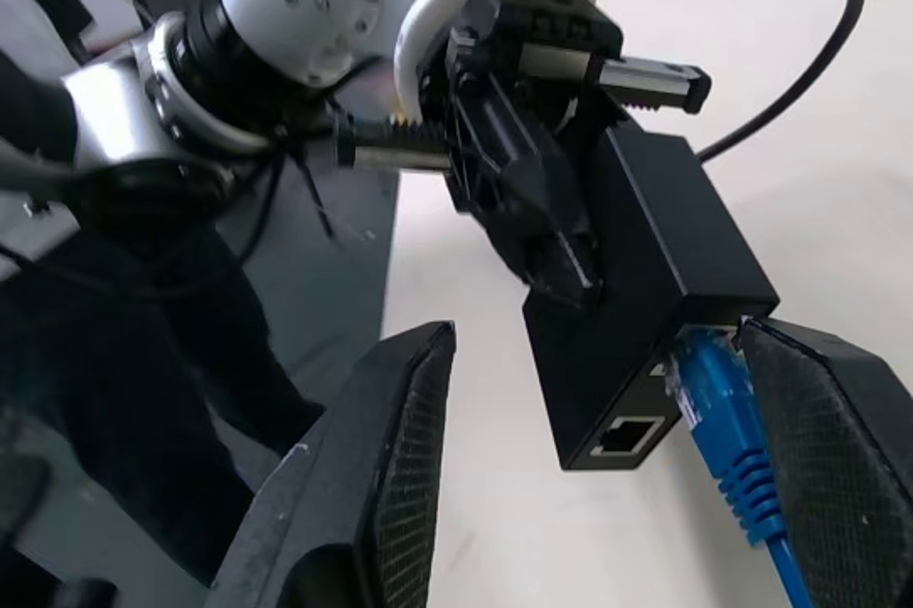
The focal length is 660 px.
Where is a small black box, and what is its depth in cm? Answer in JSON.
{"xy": [649, 283], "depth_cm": 11.0}
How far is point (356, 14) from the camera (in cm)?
23.5
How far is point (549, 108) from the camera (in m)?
0.17
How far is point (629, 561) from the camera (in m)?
0.21
